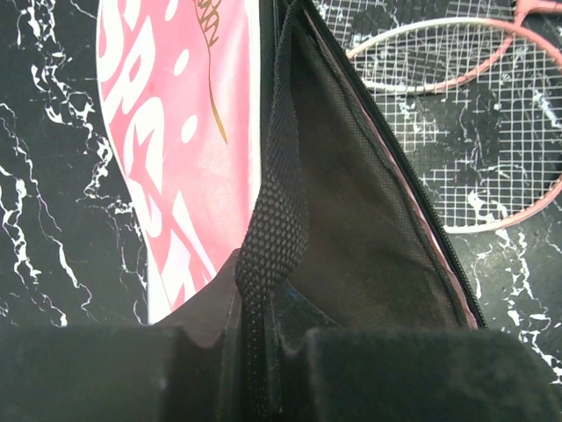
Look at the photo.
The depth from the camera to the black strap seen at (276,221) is 11 cm.
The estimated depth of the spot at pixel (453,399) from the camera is 3 cm.
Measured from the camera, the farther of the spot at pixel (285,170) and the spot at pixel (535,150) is the spot at pixel (535,150).
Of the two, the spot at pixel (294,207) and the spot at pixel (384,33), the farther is the spot at pixel (384,33).
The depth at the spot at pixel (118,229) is 39 cm.
